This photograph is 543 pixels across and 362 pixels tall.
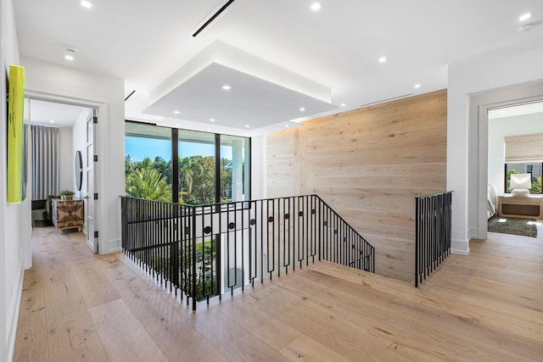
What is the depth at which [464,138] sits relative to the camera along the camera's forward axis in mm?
3619

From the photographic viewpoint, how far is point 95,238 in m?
4.05

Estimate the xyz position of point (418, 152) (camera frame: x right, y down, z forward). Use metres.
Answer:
(2.96, -0.58, 5.02)

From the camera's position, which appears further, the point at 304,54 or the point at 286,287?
the point at 304,54

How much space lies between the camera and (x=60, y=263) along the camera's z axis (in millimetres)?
3588

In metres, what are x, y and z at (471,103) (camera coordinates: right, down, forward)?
(3.78, -1.46, 4.72)

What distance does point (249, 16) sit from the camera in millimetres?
2568

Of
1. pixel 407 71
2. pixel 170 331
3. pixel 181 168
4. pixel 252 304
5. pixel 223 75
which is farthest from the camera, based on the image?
pixel 181 168

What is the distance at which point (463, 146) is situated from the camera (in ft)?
11.9

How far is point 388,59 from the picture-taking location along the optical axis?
353 cm

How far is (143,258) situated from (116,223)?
1158mm

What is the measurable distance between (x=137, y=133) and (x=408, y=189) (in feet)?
21.2

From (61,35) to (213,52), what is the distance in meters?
1.77

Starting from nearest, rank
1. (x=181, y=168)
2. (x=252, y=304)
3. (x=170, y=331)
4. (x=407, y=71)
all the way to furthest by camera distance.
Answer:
(x=170, y=331) < (x=252, y=304) < (x=407, y=71) < (x=181, y=168)

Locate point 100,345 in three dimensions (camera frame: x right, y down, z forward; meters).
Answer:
(-1.25, 1.21, 1.83)

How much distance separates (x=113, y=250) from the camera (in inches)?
160

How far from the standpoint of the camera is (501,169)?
712 cm

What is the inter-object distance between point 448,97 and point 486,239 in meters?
2.81

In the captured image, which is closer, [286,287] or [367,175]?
[286,287]

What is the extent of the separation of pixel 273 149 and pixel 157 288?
5890 millimetres

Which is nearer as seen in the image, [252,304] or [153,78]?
[252,304]

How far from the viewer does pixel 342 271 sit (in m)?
3.20

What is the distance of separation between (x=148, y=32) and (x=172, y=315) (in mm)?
3017
